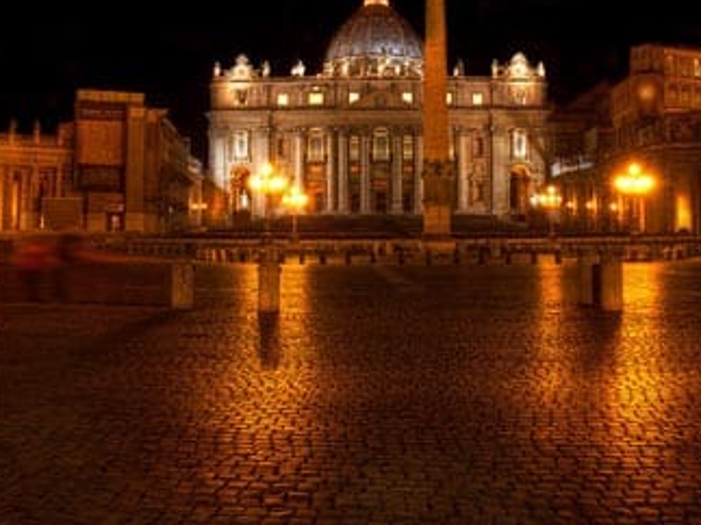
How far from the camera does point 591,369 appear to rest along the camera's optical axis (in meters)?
9.88

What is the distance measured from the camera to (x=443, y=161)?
43004 millimetres

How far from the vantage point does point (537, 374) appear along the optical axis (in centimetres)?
971

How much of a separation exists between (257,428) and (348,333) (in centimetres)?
618

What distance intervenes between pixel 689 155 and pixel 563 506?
2711 inches

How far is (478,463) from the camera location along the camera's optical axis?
6191 mm

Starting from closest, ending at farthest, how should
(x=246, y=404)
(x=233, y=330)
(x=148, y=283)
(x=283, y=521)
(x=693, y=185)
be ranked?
1. (x=283, y=521)
2. (x=246, y=404)
3. (x=233, y=330)
4. (x=148, y=283)
5. (x=693, y=185)

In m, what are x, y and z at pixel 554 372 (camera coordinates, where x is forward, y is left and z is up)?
(9.81, -2.12, -1.12)

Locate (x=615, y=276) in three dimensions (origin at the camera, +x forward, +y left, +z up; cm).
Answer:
(1631, -461, -23)

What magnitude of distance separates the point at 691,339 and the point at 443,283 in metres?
11.9

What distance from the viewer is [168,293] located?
20567 mm

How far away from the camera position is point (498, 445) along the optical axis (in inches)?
262

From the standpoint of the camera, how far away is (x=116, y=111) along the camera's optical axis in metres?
66.5

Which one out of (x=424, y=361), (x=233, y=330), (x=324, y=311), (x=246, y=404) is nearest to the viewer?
(x=246, y=404)

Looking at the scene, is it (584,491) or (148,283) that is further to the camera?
(148,283)

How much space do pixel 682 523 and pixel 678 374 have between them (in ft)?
16.2

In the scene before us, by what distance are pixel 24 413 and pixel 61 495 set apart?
8.27ft

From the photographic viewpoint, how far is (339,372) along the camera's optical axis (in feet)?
32.5

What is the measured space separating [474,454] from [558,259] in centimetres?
3153

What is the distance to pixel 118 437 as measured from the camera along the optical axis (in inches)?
274

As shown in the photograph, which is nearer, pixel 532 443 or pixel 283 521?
pixel 283 521

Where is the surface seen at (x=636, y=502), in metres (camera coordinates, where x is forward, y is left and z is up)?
(5.31, -1.60, -1.32)

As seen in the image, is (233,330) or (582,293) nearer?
(233,330)
